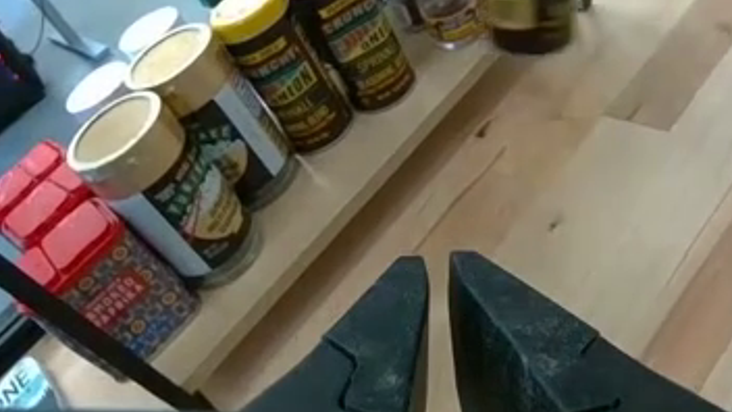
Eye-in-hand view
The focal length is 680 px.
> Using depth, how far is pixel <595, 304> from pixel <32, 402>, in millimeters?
About 377mm
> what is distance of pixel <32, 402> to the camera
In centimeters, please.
About 46.9cm
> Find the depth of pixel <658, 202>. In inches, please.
About 14.7in
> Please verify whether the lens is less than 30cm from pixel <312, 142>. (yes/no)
No
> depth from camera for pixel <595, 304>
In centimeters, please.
About 35.1cm
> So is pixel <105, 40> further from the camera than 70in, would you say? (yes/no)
Yes
